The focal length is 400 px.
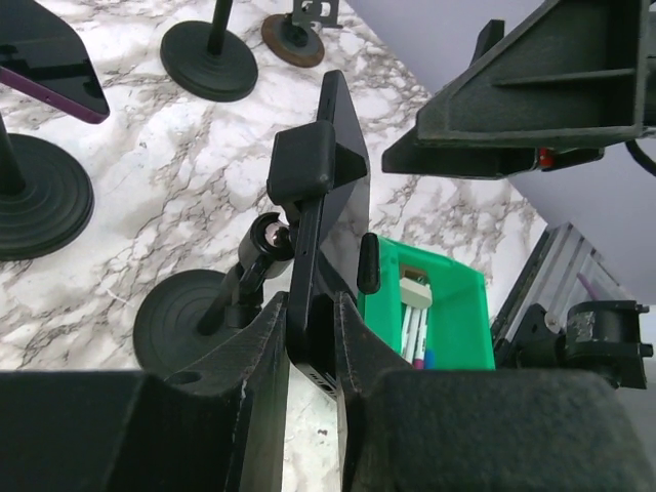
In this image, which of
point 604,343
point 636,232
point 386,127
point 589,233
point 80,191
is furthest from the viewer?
point 589,233

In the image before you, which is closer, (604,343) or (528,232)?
(604,343)

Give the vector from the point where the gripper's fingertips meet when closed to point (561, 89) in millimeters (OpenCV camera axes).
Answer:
(97, -82, 8)

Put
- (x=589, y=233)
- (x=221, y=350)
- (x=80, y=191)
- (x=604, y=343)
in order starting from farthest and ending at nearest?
(x=589, y=233) > (x=604, y=343) > (x=80, y=191) > (x=221, y=350)

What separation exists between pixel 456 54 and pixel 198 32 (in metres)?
0.395

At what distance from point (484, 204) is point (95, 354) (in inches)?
21.29

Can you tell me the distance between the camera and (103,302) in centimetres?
32.9

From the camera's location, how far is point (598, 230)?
0.663 metres

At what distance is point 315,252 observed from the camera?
13.5 cm

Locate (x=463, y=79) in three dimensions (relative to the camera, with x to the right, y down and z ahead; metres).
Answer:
(0.052, -0.068, 0.158)

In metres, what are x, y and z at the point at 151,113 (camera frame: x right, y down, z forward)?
(-0.190, -0.145, 0.420)

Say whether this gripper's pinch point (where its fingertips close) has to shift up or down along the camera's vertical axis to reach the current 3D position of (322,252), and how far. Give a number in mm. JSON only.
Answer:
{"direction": "up", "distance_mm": 18}

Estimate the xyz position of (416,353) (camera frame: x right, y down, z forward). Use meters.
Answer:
(0.093, 0.111, 0.437)

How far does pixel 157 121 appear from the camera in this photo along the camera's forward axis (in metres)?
0.419

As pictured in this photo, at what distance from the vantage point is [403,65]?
0.670 m

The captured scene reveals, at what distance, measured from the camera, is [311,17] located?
509 mm

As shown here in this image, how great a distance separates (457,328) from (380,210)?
0.173m

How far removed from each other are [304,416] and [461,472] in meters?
0.021

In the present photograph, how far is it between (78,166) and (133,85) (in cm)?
12.6

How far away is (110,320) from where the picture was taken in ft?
1.070

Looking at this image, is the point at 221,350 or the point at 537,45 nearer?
the point at 221,350

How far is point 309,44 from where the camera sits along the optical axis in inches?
22.36

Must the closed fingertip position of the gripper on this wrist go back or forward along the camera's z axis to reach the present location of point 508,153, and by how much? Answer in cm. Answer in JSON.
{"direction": "forward", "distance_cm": 9.9}

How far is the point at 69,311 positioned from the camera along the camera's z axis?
0.316m

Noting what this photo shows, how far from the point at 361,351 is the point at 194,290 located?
0.951 ft

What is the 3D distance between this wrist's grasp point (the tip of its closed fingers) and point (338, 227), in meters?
0.036
